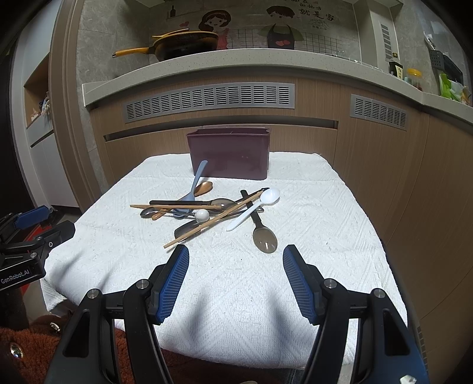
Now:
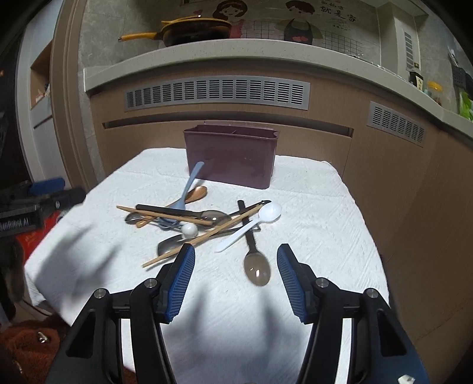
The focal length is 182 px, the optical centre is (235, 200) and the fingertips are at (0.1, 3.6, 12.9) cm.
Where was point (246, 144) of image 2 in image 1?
[243, 142]
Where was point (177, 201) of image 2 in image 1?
[187, 195]
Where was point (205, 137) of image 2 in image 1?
[206, 138]
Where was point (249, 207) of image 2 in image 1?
[251, 194]
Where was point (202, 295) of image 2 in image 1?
[220, 266]
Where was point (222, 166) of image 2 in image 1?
[223, 164]
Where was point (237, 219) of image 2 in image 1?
[242, 204]
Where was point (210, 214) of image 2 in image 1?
[219, 201]
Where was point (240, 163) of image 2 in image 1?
[238, 161]
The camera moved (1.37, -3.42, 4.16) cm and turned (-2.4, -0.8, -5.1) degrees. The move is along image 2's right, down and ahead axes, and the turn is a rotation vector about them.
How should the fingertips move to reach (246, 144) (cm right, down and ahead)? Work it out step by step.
Match in image 1: (243, 142)
Lens distortion: too large to triangulate
Depth by eye ≈ 31.6 cm
Right of the camera ≈ 2.0 cm
Down from the camera ≈ -10.0 cm
From the fingertips = (right, down, depth) - fingertips = (2.0, -10.0, 31.6) - (0.1, 3.6, 12.9) = (1.9, -13.6, 18.7) cm
Would closing now pinch that exact spot? no
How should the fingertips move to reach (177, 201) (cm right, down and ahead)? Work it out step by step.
Match in image 1: (187, 195)
Lens distortion: small
With the camera's turn undone = (187, 195) rotated by (2.4, 0.8, 5.1) degrees = (191, 183)
Parallax in y = 183 - 201 = -18 px
Pixels from centre = 183 - 200 = -17 px
Depth = (focal length · move down - pixels from centre · move ahead) / parallax = (182 · (-3.42) - (-17) · 4.16) / (-18) = (-622.44 - (-70.72)) / (-18) = -551.72 / (-18) = 30.7 cm
Right of the camera ≈ -10.0 cm
Down from the camera ≈ 0.3 cm
From the fingertips = (right, down, depth) - fingertips = (-10.0, 0.3, 30.7) - (0.1, 3.6, 12.9) = (-10.1, -3.3, 17.8) cm
Would closing now pinch that exact spot? no
